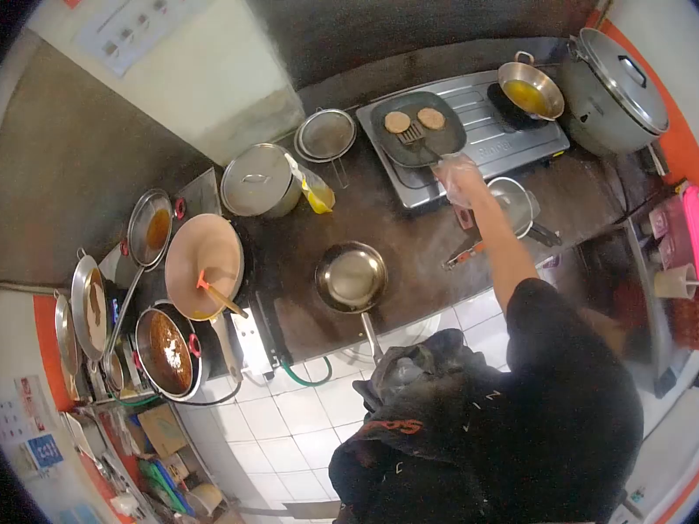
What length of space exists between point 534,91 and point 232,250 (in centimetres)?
111.2

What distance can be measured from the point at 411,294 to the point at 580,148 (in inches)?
34.03

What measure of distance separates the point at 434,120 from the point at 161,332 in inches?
48.88

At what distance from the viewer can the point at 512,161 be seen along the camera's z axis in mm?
696

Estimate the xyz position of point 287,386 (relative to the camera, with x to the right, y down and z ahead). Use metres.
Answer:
(-0.379, 0.746, 1.472)

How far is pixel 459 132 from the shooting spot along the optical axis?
651 millimetres

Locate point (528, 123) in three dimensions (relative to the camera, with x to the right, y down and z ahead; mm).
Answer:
(598, -470, 670)

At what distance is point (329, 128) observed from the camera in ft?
2.698

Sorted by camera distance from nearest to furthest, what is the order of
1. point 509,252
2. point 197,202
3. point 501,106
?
1. point 509,252
2. point 501,106
3. point 197,202

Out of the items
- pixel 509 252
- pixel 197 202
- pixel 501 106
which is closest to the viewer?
pixel 509 252

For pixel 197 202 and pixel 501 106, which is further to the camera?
pixel 197 202

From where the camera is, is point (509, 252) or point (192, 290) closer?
point (509, 252)

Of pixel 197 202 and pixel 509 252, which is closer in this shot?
pixel 509 252

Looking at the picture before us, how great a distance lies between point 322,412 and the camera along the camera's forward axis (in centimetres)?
142.9

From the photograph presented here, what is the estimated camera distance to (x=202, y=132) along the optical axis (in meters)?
0.754

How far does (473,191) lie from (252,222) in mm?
734

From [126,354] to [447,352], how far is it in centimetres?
137.7

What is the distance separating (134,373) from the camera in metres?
0.916

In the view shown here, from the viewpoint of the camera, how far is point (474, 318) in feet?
4.587

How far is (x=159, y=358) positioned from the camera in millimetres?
847

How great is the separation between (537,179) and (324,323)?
33.53 inches

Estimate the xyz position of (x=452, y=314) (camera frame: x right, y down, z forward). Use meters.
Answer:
(0.561, 0.290, 1.375)

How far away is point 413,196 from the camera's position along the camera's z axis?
69.9 cm
